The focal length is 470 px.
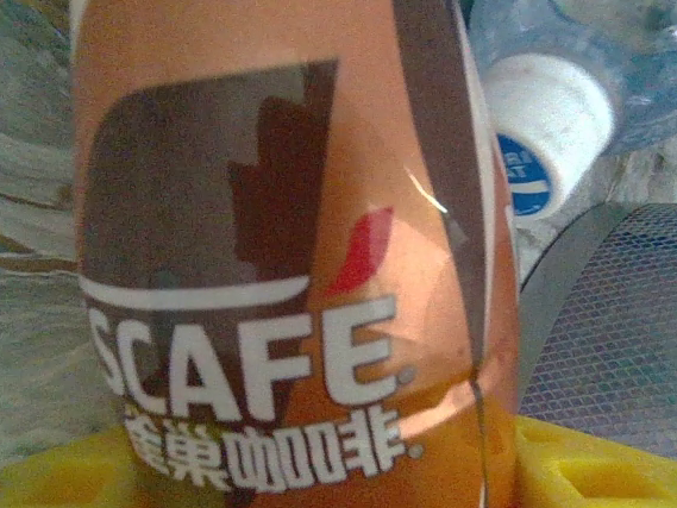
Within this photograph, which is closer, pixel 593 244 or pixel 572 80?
pixel 572 80

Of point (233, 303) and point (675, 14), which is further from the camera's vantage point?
point (675, 14)

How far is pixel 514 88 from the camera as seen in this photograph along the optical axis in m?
0.095

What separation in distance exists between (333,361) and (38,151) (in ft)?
0.196

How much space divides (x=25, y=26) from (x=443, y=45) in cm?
6.3

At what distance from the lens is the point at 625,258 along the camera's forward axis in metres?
0.181

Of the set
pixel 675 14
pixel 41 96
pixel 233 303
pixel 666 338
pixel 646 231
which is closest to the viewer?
pixel 233 303

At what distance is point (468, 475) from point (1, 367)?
76 mm

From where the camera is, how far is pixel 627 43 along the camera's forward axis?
0.330 ft

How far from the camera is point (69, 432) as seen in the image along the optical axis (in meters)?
0.085

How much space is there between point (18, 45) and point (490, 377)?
85 millimetres

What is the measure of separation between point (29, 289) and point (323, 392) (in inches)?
2.22

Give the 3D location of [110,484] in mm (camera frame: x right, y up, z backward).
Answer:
(-32, -32, -63)

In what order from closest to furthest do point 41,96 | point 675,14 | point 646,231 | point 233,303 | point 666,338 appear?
point 233,303
point 41,96
point 675,14
point 666,338
point 646,231

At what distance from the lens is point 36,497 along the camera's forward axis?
0.062 meters

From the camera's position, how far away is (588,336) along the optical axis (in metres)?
0.172

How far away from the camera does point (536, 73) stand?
94 millimetres

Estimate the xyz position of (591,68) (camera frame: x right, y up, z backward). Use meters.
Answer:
(0.053, 0.038, -0.097)

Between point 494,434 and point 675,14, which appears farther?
point 675,14

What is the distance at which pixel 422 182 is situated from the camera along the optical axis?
0.054 metres

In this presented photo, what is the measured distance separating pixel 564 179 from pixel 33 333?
0.103 metres

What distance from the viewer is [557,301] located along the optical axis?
0.181m

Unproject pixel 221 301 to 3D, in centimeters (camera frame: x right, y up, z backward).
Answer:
(-1.3, -0.5, -5.1)
